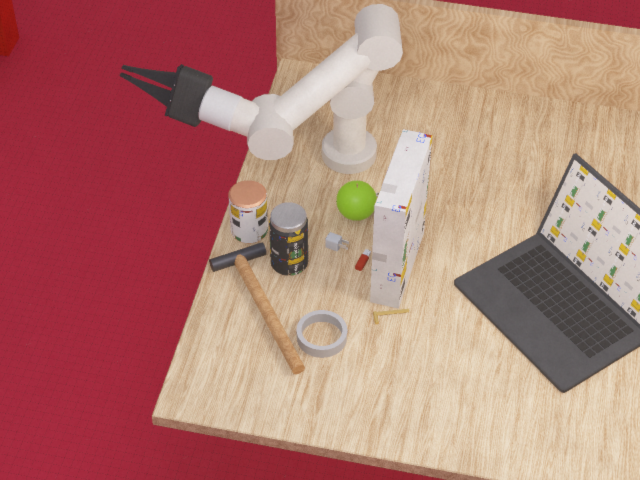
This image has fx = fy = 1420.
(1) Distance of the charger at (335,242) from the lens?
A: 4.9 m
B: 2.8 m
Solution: B
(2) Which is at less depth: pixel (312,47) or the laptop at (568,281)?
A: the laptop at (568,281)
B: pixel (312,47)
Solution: A
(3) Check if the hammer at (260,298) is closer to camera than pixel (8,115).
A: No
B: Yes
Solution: B
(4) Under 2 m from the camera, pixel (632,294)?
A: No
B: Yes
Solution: A
